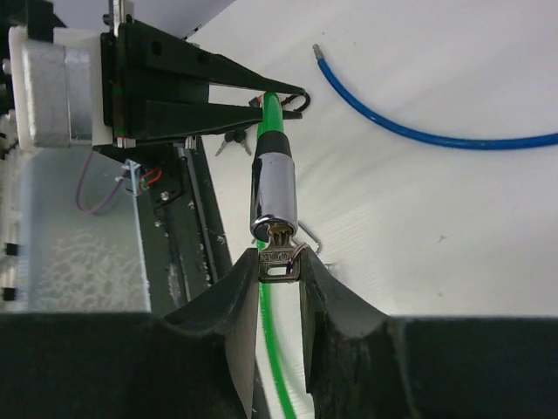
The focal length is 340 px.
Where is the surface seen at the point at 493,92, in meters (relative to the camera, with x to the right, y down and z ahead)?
(0.241, -0.138, 0.385)

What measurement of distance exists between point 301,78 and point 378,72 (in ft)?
0.39

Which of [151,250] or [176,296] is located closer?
[176,296]

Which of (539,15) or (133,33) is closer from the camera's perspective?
(133,33)

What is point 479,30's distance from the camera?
411 mm

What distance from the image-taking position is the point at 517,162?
356 mm

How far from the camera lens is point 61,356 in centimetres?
3.2

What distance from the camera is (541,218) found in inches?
13.12

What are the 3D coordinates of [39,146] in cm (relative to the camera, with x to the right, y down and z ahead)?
(-10.2, -2.8, 14.1)

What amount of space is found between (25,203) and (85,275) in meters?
0.34

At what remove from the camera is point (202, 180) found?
570mm

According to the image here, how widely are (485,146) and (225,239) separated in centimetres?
35.9

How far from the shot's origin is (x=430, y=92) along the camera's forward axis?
0.42 meters

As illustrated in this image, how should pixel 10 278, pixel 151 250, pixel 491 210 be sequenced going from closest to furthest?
pixel 491 210
pixel 151 250
pixel 10 278

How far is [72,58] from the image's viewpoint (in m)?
0.14

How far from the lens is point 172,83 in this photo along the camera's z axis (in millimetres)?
213

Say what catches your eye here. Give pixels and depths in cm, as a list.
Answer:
- key (279,262): 14.0 cm

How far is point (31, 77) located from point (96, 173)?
645 millimetres
